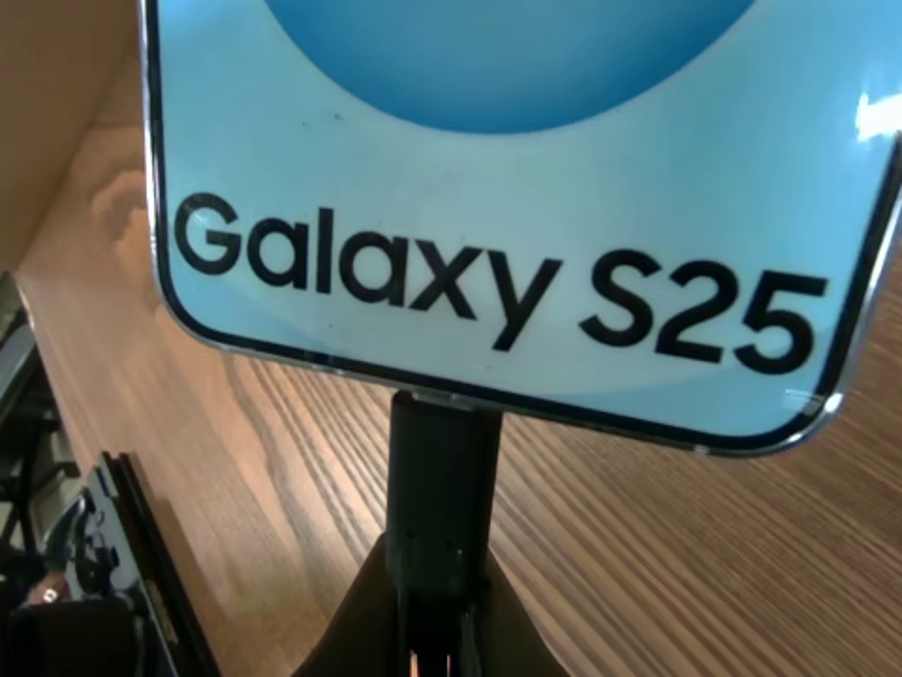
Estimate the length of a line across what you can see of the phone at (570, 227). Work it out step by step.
Physical span ≈ 6.9 cm
Edge pixels: (153, 227), (897, 227)
Span in the image = 897 − 153 = 744 px
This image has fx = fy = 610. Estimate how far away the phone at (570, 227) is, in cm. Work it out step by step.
Distance from the camera = focal length × physical span ÷ span in the image = 610 × 6.9 ÷ 744 = 5.7 cm
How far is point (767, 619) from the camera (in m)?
0.189
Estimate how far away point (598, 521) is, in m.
0.228
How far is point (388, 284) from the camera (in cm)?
6.0
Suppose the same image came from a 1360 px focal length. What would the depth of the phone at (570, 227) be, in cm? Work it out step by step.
Distance from the camera = focal length × physical span ÷ span in the image = 1360 × 6.9 ÷ 744 = 12.6 cm
